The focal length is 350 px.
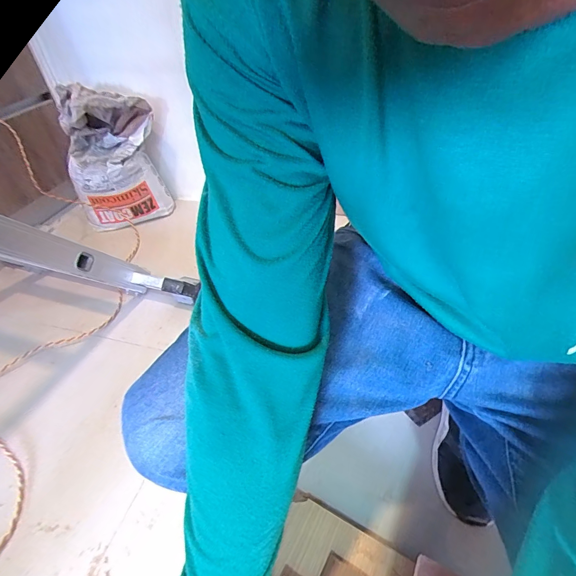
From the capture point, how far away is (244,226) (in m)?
0.225

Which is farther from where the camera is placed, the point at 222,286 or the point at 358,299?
the point at 358,299

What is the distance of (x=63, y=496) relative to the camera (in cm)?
53.7

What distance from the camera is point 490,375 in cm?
29.1

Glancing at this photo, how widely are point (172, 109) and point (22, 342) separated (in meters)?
0.805

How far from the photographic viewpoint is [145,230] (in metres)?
1.027

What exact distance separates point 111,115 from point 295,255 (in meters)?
0.988

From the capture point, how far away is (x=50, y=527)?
50.5 centimetres

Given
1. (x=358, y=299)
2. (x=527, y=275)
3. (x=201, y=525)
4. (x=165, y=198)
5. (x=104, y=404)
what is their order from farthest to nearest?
(x=165, y=198) > (x=104, y=404) > (x=358, y=299) > (x=201, y=525) > (x=527, y=275)

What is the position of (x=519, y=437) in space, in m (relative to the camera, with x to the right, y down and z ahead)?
(0.184, 0.119, 0.279)

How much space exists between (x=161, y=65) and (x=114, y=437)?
3.478 feet

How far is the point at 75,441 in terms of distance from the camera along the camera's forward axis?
604mm

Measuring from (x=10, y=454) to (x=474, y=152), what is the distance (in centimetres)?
76.5

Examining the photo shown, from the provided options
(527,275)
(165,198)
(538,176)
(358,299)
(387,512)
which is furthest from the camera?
(165,198)

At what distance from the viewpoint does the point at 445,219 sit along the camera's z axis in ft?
0.744

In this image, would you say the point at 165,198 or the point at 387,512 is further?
the point at 165,198

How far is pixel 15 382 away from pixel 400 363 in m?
0.726

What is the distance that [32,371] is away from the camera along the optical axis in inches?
27.07

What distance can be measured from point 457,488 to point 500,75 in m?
0.508

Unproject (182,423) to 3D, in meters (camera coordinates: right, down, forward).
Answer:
(-0.090, 0.117, 0.302)

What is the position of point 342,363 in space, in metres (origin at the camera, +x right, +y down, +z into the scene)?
(0.052, 0.071, 0.330)

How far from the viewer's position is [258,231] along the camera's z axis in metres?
0.224

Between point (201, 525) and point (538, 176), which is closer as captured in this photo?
point (538, 176)
